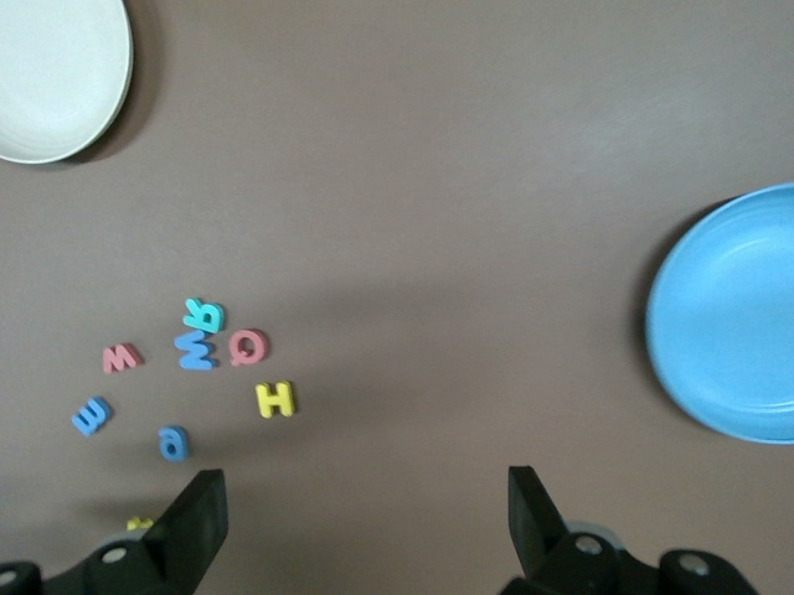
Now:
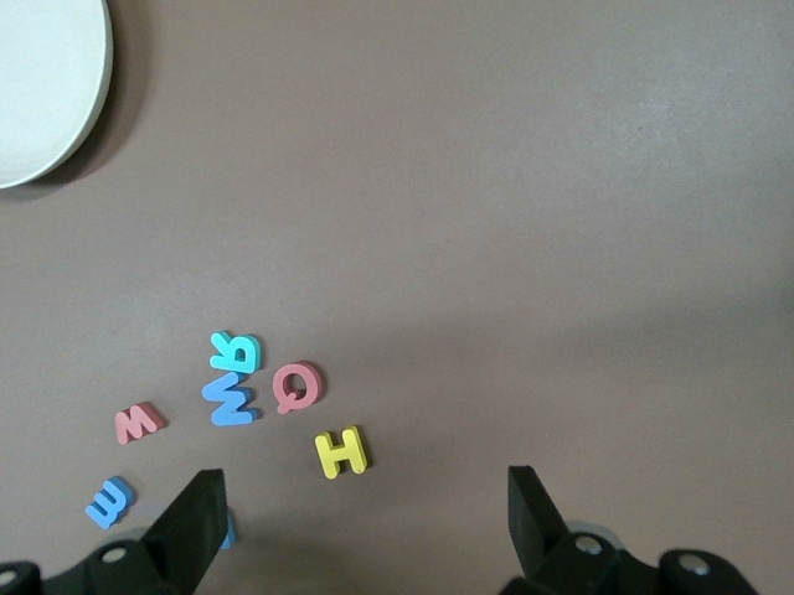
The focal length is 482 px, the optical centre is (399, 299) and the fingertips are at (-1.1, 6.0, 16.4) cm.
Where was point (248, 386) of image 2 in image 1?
[211, 341]
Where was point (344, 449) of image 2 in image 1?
[278, 397]
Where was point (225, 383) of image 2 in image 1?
[193, 337]
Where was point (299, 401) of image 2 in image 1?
[248, 358]
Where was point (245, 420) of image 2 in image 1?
[205, 367]
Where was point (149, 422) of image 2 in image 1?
[130, 358]
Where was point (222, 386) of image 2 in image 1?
[191, 339]
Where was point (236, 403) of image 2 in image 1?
[200, 353]
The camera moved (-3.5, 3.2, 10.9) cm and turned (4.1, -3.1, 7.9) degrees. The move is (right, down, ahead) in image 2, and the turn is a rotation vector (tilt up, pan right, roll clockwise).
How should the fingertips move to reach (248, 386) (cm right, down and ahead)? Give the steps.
In image 1: (211, 341)
Lens distortion: small, but there's too little parallax to triangulate reliably
Depth: about 34.3 cm
Right of the camera = (x - centre x) * depth / focal length = (248 - 399) * 34.3 / 482 = -10.7 cm
Down from the camera = (y - centre y) * depth / focal length = (386 - 299) * 34.3 / 482 = 6.2 cm
From the fingertips = (right, down, depth) - fingertips = (-10.7, 6.2, 34.3) - (-1.1, 6.0, 16.4) = (-9.6, 0.2, 17.9) cm
Between the fingers? no
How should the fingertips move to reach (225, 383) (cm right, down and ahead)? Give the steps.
In image 1: (193, 337)
Lens distortion: small
Without the rotation = (193, 337) rotated by (-4.1, 3.1, -7.9) degrees = (231, 397)
Disparity in y = 397 - 383 = 14 px
Pixels from centre = 397 - 299 = 98 px
Depth = (focal length * move down - pixels from centre * move ahead) / disparity = (482 * 3.2 - 98 * 10.9) / 14 = (1542.4 - 1068.2) / 14 = 474.2 / 14 = 33.9 cm
Right of the camera = (x - centre x) * depth / focal length = (225 - 399) * 33.9 / 482 = -12.2 cm
Down from the camera = (y - centre y) * depth / focal length = (383 - 299) * 33.9 / 482 = 5.9 cm
From the fingertips = (right, down, depth) - fingertips = (-12.2, 5.9, 33.9) - (-1.1, 6.0, 16.4) = (-11.1, -0.1, 17.5) cm
Between the fingers? no
